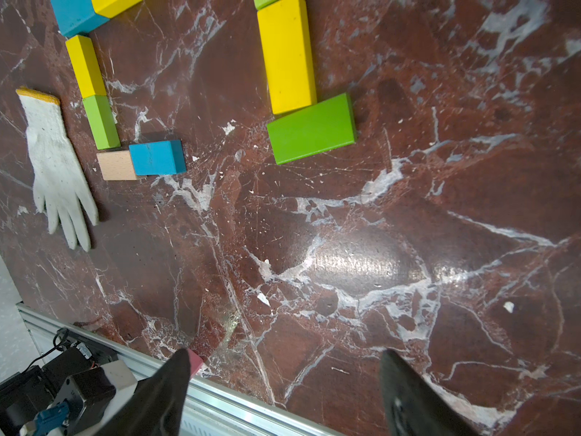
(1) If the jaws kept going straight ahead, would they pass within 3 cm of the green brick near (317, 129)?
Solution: no
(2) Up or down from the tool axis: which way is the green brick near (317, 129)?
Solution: For pointing at the green brick near (317, 129), the required vertical shift in the gripper's frame is up.
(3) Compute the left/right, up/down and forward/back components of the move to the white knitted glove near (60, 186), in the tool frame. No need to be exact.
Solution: Move 32 cm left, 3 cm down and 27 cm forward.
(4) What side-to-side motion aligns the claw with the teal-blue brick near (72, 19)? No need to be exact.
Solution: From here, 20 cm left.
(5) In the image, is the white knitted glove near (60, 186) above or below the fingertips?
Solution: In the image, the white knitted glove near (60, 186) is above the fingertips.
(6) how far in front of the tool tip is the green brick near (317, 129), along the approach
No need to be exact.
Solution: 11 cm or so.
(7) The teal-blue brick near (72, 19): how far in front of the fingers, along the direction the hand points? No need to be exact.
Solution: Something like 22 cm.
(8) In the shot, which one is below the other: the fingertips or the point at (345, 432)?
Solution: The point at (345, 432) appears below the fingertips in the shot.
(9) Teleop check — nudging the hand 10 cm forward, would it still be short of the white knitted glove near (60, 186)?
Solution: yes
